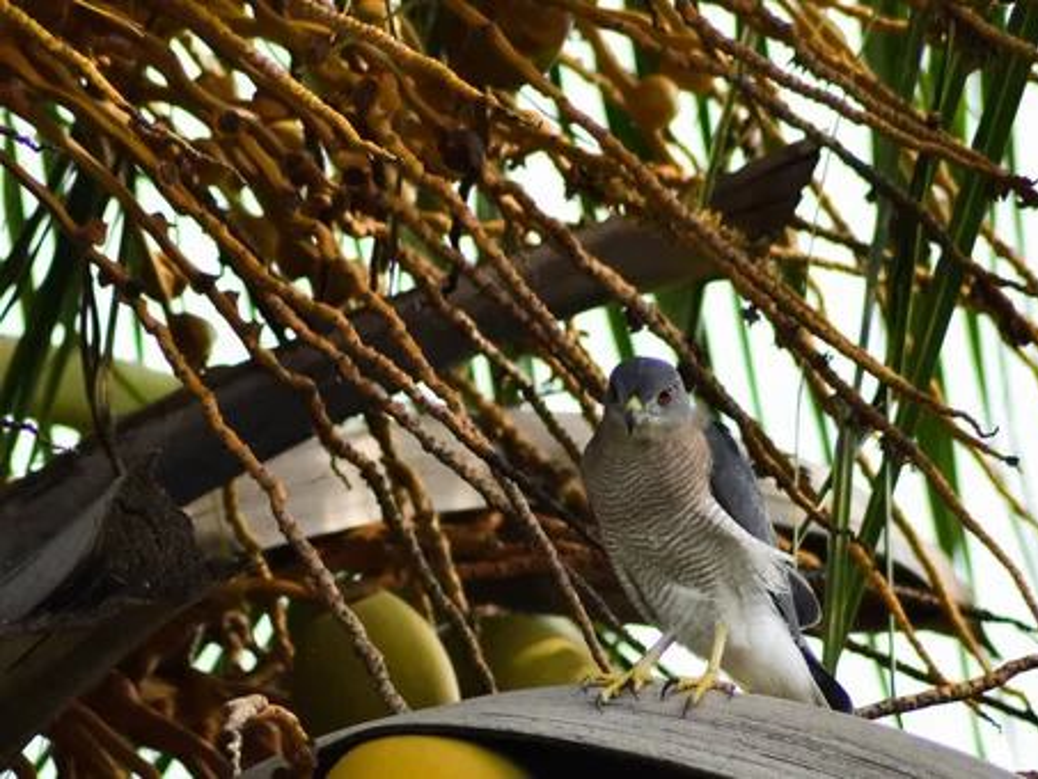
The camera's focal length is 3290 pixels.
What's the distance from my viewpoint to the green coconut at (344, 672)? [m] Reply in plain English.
2.08 meters, roughly.
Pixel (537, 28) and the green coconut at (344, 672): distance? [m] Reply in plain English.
Approximately 0.42 meters.
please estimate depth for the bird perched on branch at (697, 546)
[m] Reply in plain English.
That's 2.31 meters.
